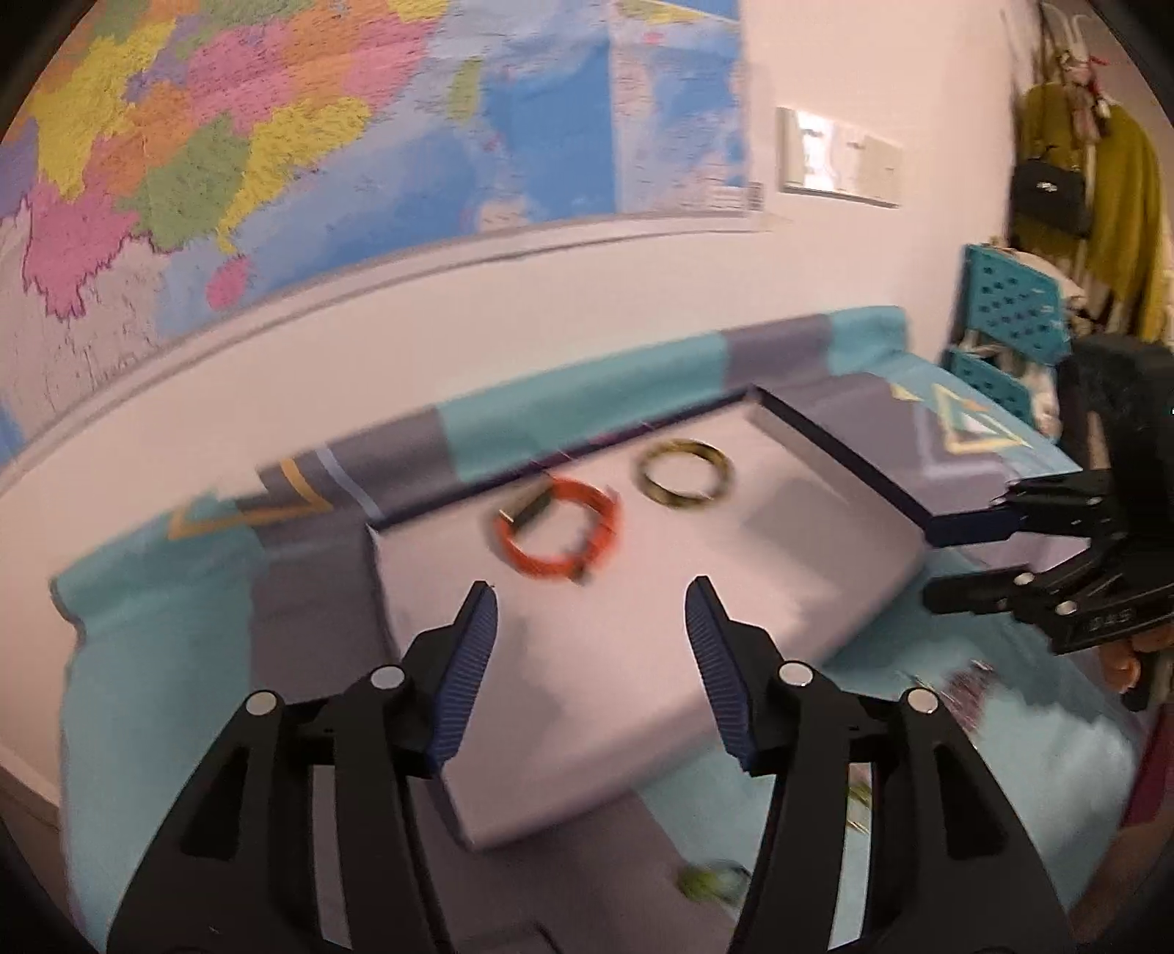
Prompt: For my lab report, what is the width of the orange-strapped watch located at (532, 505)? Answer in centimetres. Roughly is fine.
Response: 7 cm

